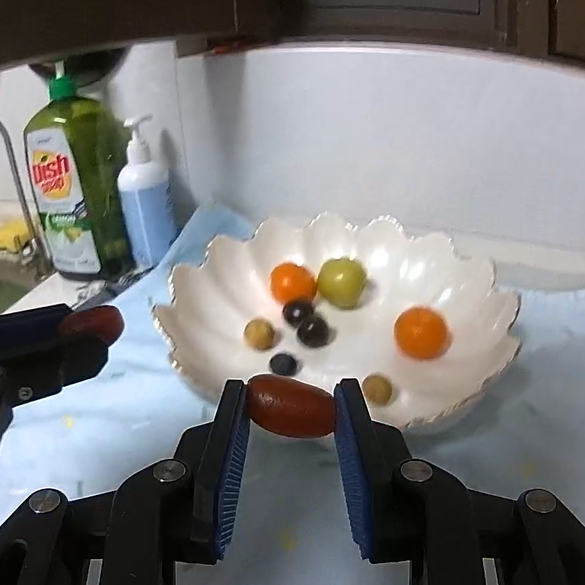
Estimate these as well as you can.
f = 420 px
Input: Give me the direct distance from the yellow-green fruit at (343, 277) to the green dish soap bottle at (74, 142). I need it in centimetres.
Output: That's roughly 31.6 cm.
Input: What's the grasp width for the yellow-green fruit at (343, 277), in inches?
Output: Approximately 1.7 in.
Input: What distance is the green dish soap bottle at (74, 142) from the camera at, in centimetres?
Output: The green dish soap bottle at (74, 142) sits about 39.1 cm away.
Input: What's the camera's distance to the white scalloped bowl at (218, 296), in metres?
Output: That's 0.382 m.
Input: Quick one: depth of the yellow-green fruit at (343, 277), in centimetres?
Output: Roughly 38.1 cm from the viewpoint.
